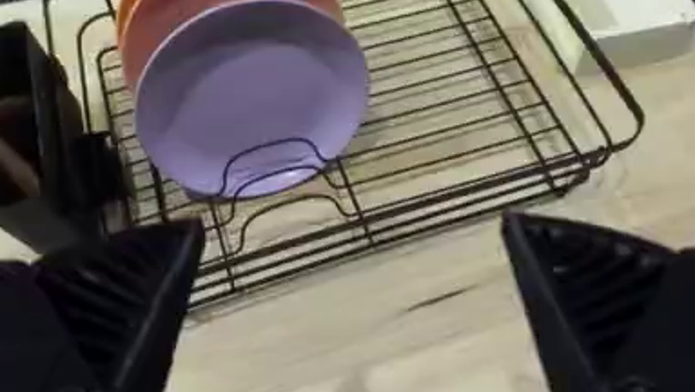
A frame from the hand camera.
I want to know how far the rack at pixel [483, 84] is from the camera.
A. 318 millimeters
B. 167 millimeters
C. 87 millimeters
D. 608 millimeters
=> D
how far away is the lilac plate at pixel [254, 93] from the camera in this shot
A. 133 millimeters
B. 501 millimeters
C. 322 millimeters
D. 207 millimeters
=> B
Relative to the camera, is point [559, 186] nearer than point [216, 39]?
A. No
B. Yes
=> A
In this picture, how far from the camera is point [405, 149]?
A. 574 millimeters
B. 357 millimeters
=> A
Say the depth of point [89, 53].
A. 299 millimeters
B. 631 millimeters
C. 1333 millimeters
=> B
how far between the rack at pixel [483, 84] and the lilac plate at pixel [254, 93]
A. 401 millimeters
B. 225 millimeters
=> B
